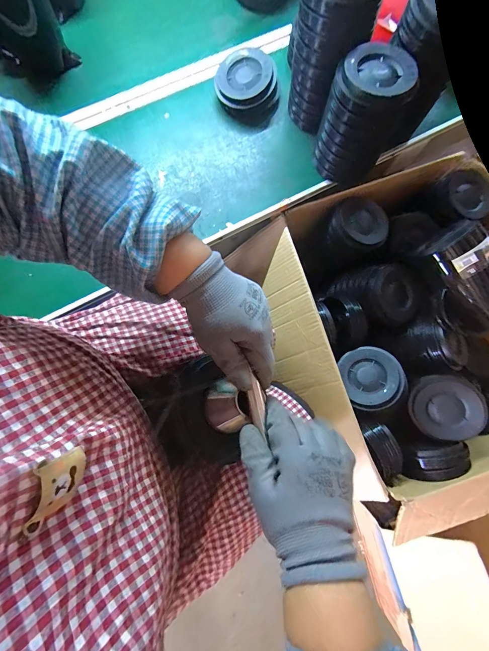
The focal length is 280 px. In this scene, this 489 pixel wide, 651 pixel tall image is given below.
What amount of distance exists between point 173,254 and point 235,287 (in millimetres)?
63

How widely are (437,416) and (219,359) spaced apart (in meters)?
0.483

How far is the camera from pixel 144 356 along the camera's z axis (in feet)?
1.261

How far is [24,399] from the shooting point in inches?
8.02

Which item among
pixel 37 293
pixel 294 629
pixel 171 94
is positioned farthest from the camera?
pixel 171 94

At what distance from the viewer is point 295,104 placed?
584 mm

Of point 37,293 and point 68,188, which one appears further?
point 37,293

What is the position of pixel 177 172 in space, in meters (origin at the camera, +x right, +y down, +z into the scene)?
(-0.131, -0.301, 0.557)

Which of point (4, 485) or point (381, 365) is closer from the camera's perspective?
point (4, 485)

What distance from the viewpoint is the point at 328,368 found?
0.534m

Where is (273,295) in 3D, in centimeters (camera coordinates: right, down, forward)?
(6.2, -6.5, 60.8)

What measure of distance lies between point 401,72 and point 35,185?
52.9 centimetres

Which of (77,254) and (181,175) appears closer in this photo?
(77,254)

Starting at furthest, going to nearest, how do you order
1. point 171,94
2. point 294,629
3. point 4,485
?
point 171,94
point 294,629
point 4,485

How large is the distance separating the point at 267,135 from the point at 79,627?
2.367 ft

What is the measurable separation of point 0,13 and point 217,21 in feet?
1.429

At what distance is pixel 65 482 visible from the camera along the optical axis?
0.180m

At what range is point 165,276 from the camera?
246 millimetres

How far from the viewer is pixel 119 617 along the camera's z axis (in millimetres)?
182

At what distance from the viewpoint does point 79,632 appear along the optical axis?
16.5 cm

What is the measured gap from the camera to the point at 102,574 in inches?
7.49

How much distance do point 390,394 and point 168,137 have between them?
2.161 ft

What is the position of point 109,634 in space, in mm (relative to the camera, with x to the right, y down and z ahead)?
(-82, 189, 173)
